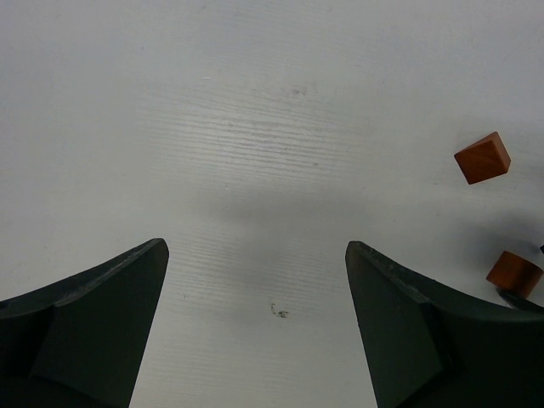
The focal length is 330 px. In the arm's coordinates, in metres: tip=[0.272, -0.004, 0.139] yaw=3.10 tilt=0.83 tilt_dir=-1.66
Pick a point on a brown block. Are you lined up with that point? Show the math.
Brown block: pixel (484, 161)
Where the gripper would land if lowered straight down: (255, 221)
Error right in the picture: about 0.182 m
Error up in the picture: about 0.050 m
Picture right, in the arm's axes = (cos(yaw), sin(yaw)) = (cos(3.10), sin(3.10)) = (-0.999, 0.042)
Picture up, in the arm's axes = (-sin(yaw), cos(yaw)) = (-0.042, -0.999)
Move = error right * picture right + error up * picture up = 0.182 * (-0.999, 0.042) + 0.050 * (-0.042, -0.999) = (-0.184, -0.042) m
Goal = tip + move = (0.272, -0.004) + (-0.184, -0.042) = (0.088, -0.046) m
Length of the move = sqrt((-0.184)^2 + (-0.042)^2) = 0.189 m
Lined up (within 0.02 m)? 0.189 >= 0.02, so no
